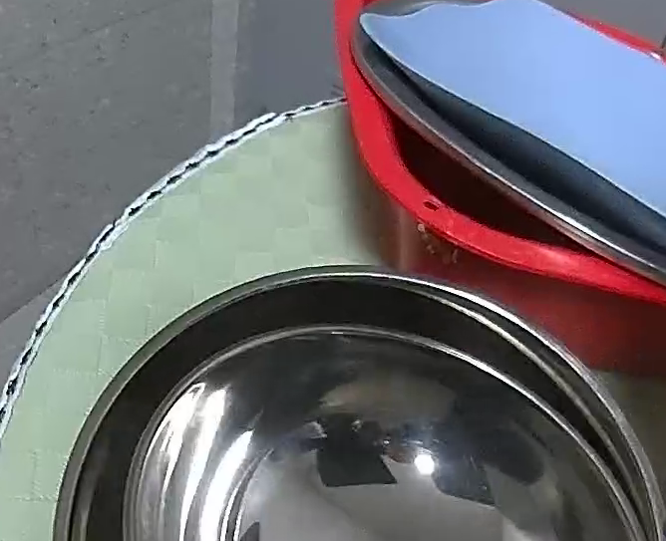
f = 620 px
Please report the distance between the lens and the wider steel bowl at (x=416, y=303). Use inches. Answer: 6.5
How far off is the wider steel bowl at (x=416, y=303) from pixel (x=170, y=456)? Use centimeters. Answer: 7.4
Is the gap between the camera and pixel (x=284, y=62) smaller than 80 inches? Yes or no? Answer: yes
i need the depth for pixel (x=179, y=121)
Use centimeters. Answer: 141.6
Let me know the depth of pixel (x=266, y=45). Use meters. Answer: 1.401
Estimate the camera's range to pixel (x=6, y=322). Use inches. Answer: 49.0
